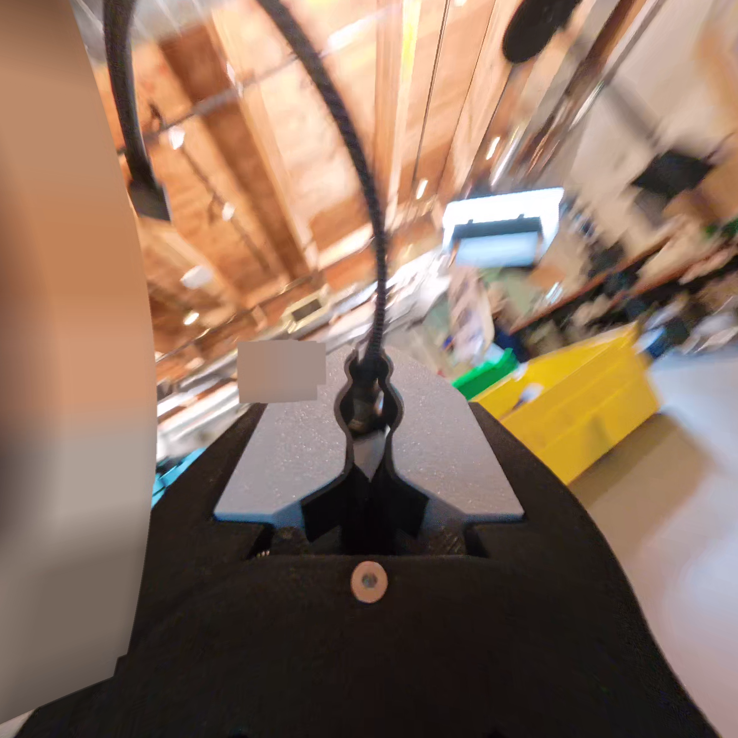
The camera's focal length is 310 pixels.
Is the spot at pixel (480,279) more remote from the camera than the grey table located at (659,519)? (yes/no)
Yes.
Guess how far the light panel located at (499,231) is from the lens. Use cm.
Its depth is about 79.0 cm.
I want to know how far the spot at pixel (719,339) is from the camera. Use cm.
49.9 cm, roughly.
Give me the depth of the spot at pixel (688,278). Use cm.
About 163.3 cm from the camera.
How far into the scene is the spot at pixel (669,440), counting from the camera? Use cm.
Depth: 32.8 cm.
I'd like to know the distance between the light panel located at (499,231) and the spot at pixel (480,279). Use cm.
Roughly 43.4 cm.
